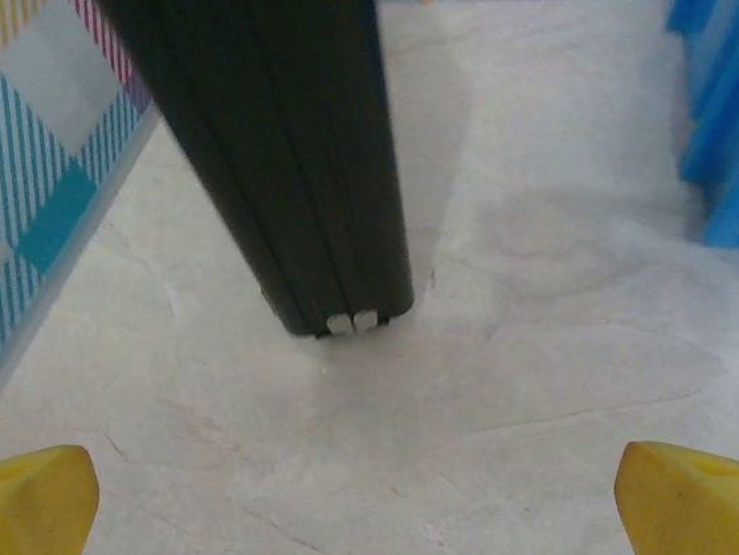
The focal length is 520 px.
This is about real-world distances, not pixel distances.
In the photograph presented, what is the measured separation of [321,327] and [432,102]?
19.2cm

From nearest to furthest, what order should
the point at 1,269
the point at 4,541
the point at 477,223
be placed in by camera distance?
the point at 4,541, the point at 477,223, the point at 1,269

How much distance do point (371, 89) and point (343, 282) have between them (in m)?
0.090

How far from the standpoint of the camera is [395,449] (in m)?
0.234

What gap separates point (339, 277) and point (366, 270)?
1.1 cm

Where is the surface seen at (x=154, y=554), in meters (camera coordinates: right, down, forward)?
(-0.094, 0.121, 0.223)

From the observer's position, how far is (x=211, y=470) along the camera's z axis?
23.9 centimetres

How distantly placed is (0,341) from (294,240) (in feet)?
0.932

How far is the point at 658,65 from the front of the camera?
343mm

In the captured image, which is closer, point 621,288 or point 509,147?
point 621,288

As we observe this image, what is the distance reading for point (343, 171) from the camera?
0.527 ft

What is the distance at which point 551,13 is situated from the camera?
1.273 feet

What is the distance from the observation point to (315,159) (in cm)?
15.5

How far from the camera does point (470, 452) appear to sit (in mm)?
229

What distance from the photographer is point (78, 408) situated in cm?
26.5

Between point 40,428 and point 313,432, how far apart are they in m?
0.146

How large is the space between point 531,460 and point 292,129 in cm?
17.0

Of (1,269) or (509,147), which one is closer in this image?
(509,147)

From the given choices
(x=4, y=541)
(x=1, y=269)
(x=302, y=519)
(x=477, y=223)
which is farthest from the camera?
(x=1, y=269)

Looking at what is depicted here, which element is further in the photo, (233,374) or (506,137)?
(506,137)

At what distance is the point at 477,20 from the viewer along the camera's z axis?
0.397 meters

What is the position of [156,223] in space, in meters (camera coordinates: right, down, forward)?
(-0.137, -0.035, 0.328)

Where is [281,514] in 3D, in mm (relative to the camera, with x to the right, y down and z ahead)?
(-39, 104, 225)
